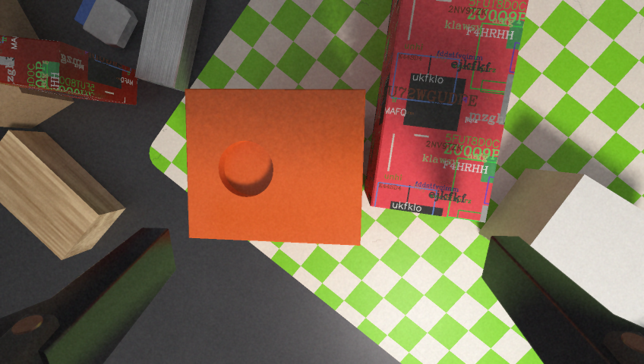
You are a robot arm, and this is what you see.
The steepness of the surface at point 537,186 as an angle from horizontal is 90 deg.
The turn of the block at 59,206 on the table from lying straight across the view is 43 deg.
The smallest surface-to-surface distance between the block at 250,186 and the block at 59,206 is 87 millimetres.
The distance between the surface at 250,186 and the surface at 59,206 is 148 millimetres.
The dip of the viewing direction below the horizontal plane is 82 deg.
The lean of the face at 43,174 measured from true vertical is 90 deg.
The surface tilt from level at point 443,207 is 0 deg.
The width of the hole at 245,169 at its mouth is 23 millimetres.
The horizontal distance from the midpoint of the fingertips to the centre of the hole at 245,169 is 45 millimetres.
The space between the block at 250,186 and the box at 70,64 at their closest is 75 millimetres.
